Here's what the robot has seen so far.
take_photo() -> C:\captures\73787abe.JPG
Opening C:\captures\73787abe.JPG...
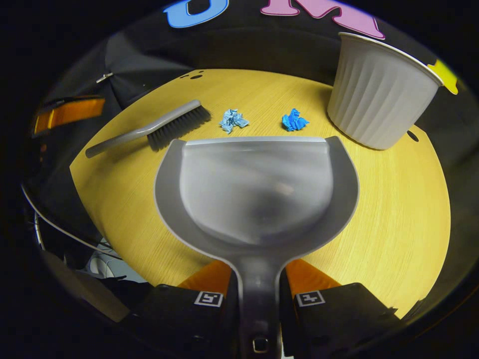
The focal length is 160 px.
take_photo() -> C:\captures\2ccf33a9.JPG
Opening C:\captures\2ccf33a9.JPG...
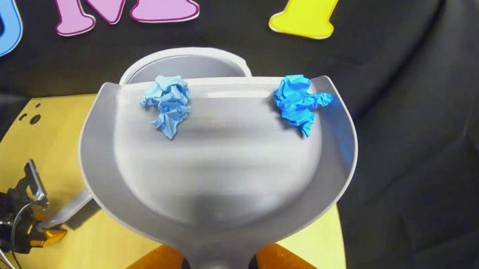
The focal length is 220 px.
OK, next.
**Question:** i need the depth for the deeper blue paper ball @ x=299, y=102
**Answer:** The deeper blue paper ball @ x=299, y=102 sits about 18.6 cm away.

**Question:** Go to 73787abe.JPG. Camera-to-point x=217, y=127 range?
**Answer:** Around 34.9 cm.

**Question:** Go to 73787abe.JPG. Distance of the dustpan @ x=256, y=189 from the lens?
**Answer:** 17.5 cm.

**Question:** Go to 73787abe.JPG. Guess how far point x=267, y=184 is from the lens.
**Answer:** About 17.5 cm from the camera.

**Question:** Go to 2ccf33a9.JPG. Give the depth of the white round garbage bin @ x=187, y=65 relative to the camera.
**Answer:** Approximately 45.6 cm.

